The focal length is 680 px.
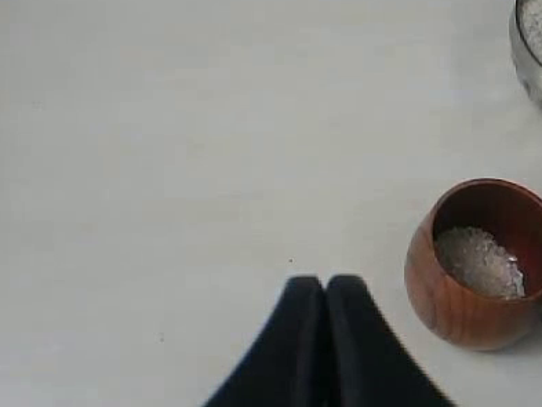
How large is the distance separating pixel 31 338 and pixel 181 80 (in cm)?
19.1

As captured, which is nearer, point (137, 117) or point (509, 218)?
point (509, 218)

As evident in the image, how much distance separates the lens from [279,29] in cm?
49.3

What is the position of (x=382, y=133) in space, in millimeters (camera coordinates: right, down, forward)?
(75, -47, 447)

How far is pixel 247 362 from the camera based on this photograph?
3.53 inches

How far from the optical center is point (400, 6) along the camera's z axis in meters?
0.50

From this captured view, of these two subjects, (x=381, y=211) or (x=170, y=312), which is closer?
(x=170, y=312)

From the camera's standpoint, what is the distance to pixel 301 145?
44.4cm

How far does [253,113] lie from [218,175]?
0.05 meters

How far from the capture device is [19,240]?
1.370 feet

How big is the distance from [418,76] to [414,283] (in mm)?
179

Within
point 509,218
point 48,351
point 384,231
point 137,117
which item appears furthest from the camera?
point 137,117

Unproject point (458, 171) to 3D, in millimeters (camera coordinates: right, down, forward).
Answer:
(121, -20, 431)

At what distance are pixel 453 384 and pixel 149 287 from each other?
17.7cm

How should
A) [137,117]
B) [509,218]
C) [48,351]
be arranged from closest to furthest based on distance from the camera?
1. [509,218]
2. [48,351]
3. [137,117]

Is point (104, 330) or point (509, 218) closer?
point (509, 218)

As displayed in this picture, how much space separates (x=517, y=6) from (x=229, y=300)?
0.25 meters

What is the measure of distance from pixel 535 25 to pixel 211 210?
0.772 feet

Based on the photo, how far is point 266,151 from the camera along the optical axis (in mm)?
442

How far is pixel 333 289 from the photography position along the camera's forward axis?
11.0cm

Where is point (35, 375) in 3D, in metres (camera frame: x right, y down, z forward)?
(-0.124, 0.090, 0.380)

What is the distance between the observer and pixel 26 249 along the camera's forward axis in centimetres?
41.5

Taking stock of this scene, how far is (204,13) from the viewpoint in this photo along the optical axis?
50.2 cm
